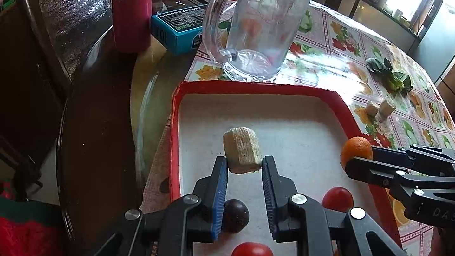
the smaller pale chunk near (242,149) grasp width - 2.2 centimeters.
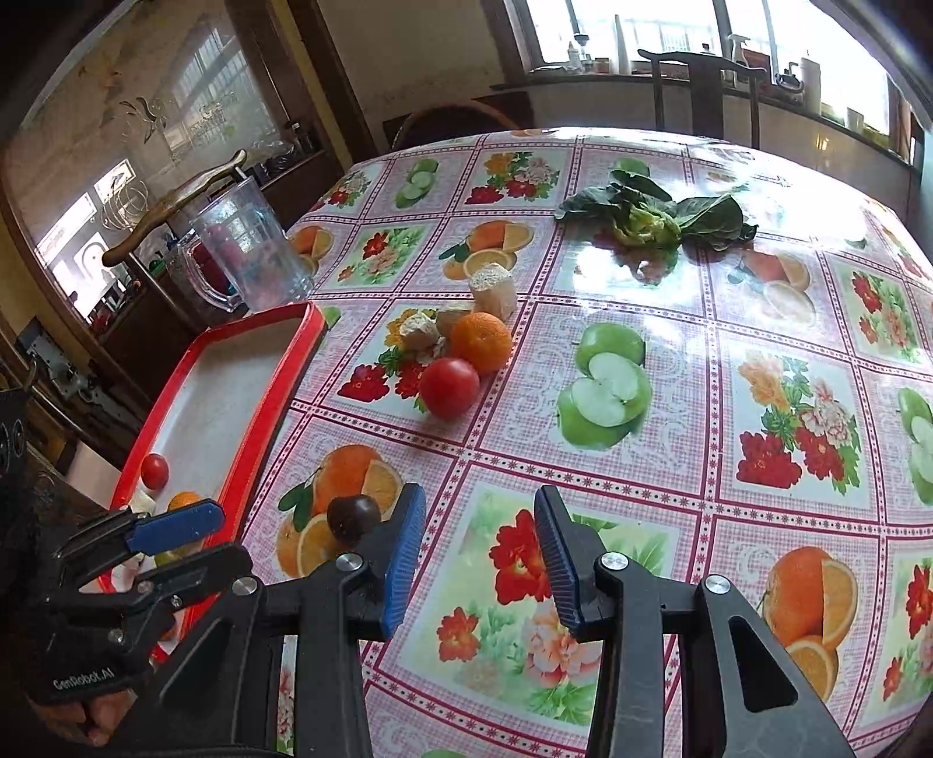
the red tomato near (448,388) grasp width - 3.2 centimeters.
